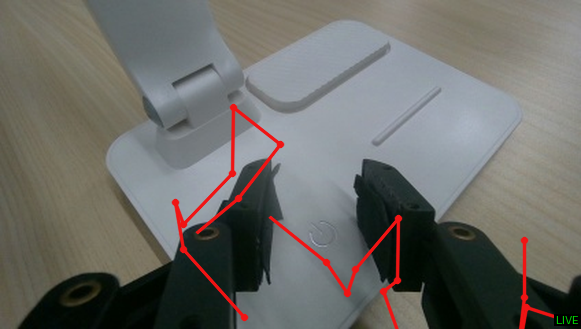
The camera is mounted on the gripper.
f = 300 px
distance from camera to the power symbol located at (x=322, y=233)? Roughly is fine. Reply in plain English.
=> The distance between the camera and the power symbol located at (x=322, y=233) comes out to 4 inches.
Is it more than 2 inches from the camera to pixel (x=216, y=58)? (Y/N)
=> Y
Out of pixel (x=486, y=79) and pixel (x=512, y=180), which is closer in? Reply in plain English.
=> Between pixel (x=486, y=79) and pixel (x=512, y=180), the lens is nearest to pixel (x=512, y=180).
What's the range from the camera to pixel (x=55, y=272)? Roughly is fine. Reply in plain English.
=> The range from the camera to pixel (x=55, y=272) is 5 inches.
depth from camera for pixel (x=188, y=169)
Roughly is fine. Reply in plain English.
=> From where the picture was taken, pixel (x=188, y=169) is about 5 inches away.
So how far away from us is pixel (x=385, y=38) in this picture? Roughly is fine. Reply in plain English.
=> Pixel (x=385, y=38) appears at a camera distance of 7 inches.
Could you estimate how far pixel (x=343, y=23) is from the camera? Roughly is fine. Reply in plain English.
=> Pixel (x=343, y=23) appears at a camera distance of 7 inches.
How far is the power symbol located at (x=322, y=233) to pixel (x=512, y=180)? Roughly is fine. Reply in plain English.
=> Straight-line distance, the power symbol located at (x=322, y=233) to pixel (x=512, y=180): 4 inches.
